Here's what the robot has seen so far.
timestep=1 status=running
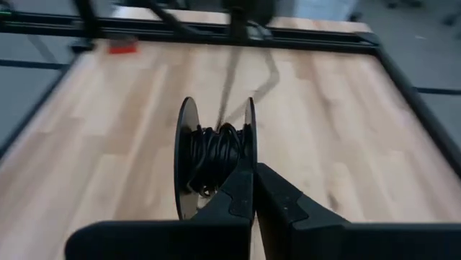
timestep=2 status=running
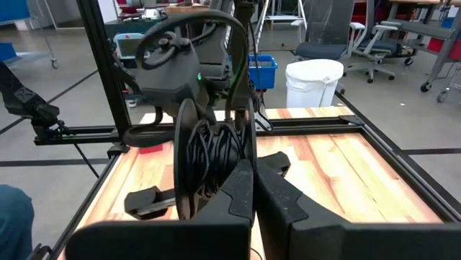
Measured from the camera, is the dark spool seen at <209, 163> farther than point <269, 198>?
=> yes
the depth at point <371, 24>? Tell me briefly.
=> Looking through the camera, point <371, 24> is about 3.041 metres away.
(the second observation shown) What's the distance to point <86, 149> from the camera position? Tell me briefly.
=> Point <86, 149> lies at roughly 1.934 metres from the camera.
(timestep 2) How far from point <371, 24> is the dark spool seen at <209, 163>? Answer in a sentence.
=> From the dark spool seen at <209, 163> to point <371, 24> it is 3.742 metres.
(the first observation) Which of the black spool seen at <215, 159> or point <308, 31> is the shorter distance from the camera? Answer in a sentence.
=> Looking at the black spool seen at <215, 159> and point <308, 31>, what sits nearer the lens is the black spool seen at <215, 159>.
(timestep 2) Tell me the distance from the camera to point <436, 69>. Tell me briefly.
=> The distance between the lens and point <436, 69> is 2.684 metres.
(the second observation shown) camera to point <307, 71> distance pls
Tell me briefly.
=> The camera is separated from point <307, 71> by 1.721 metres.
